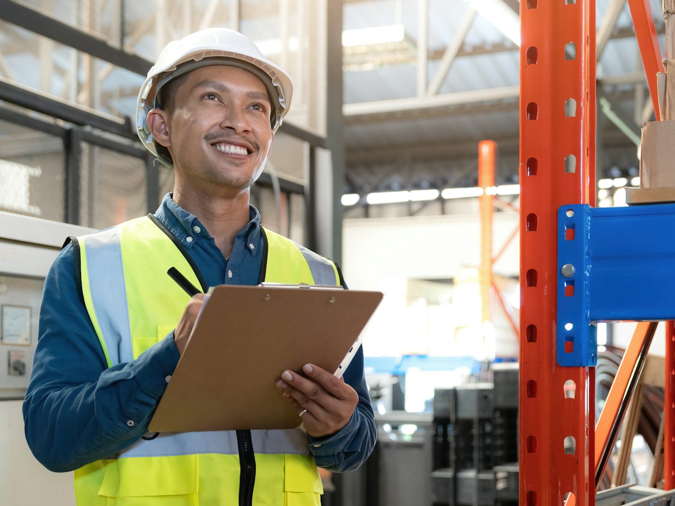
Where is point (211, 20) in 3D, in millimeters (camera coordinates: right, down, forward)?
(-731, -1347, 5121)

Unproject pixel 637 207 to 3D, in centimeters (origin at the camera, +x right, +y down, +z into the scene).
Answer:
(50, -7, 147)

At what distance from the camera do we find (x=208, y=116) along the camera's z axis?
182 centimetres

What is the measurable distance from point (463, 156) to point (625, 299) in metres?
22.4

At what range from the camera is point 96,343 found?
1.65m

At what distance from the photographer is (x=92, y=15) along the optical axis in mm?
4401

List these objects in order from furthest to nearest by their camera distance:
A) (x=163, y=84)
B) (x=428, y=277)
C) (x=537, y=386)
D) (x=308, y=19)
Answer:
1. (x=428, y=277)
2. (x=308, y=19)
3. (x=163, y=84)
4. (x=537, y=386)

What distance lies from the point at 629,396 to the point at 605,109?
35.3ft

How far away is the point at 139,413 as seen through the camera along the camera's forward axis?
1479mm

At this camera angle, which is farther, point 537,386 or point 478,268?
point 478,268

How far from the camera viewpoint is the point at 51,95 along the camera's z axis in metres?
4.11

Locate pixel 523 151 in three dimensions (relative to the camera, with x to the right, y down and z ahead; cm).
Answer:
(34, -18, 159)

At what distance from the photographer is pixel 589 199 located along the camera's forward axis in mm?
1638

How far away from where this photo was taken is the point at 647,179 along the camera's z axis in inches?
58.3

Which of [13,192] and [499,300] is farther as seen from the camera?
[499,300]

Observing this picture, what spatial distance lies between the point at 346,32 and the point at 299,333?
9.09m

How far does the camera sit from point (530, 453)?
1577mm

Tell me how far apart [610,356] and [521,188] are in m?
4.86

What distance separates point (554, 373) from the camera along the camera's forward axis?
5.08 ft

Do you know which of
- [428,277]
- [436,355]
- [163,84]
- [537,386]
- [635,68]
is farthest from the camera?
[428,277]

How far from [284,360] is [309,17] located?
4933mm

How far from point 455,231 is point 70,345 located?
806 inches

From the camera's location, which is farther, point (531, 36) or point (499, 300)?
point (499, 300)
